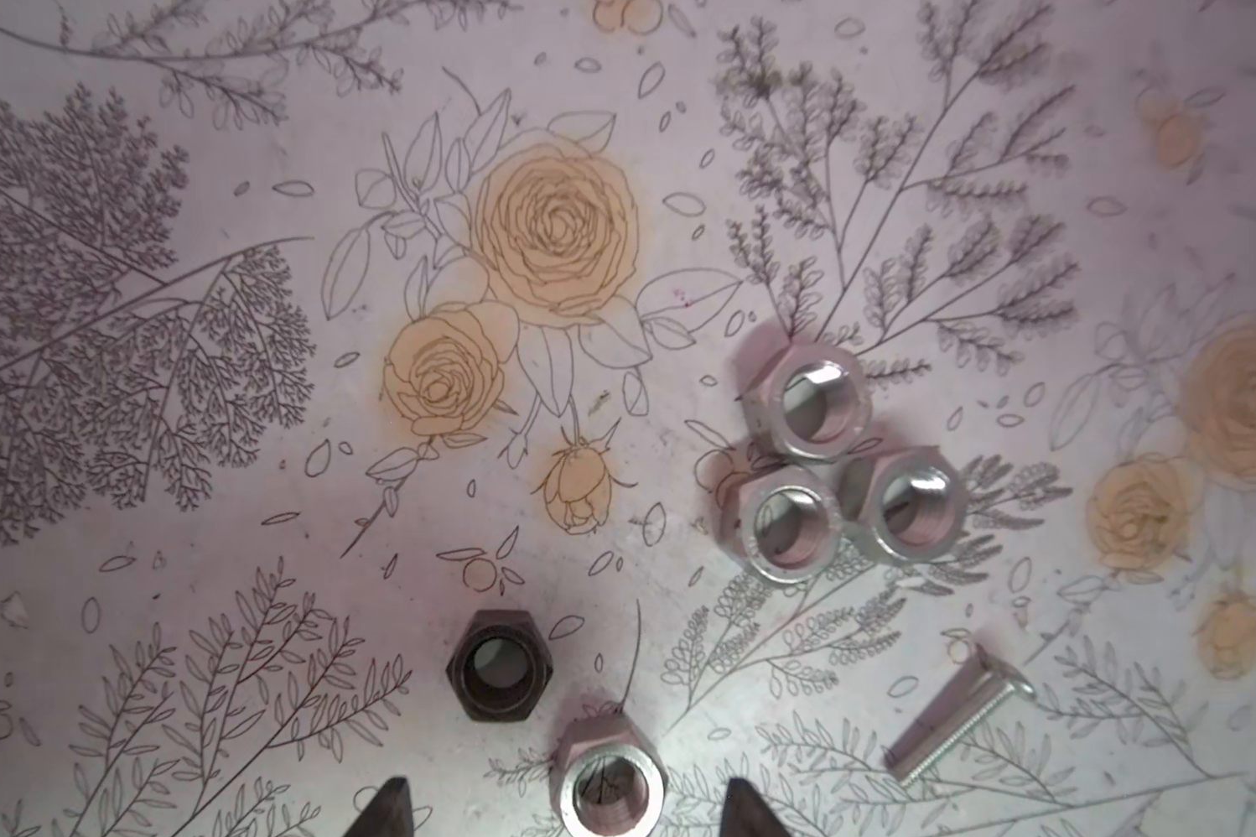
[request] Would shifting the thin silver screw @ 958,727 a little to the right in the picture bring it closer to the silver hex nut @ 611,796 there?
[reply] no
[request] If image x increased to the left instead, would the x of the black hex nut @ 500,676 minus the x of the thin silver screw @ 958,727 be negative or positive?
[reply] positive
